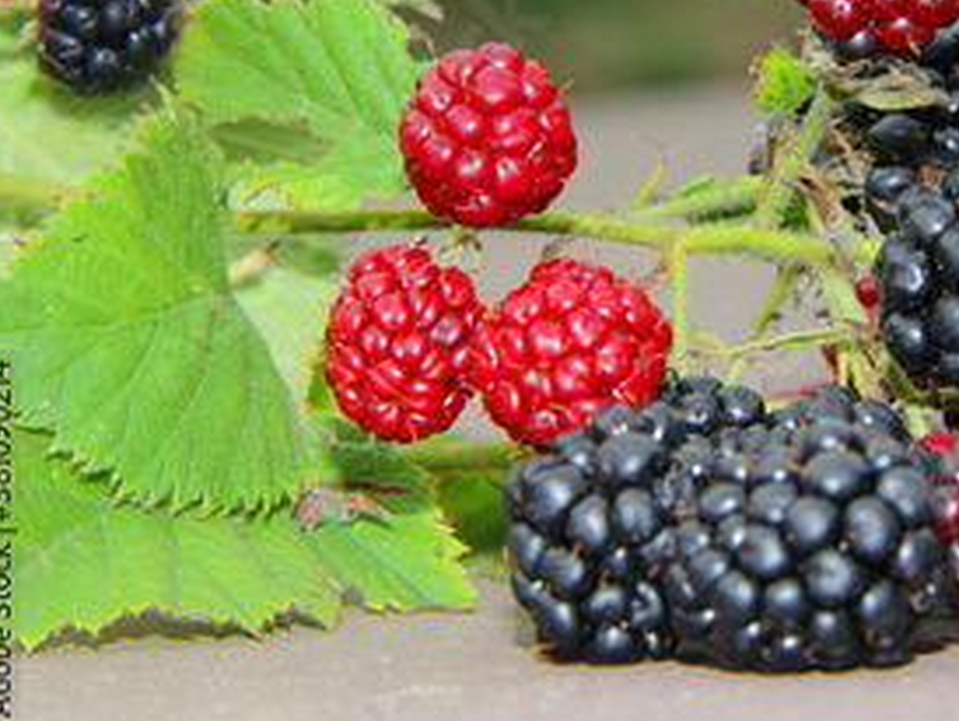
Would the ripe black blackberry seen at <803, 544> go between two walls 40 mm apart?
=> Yes
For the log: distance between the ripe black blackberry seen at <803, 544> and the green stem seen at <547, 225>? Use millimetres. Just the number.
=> 53
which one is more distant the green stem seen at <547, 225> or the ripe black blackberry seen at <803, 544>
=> green stem
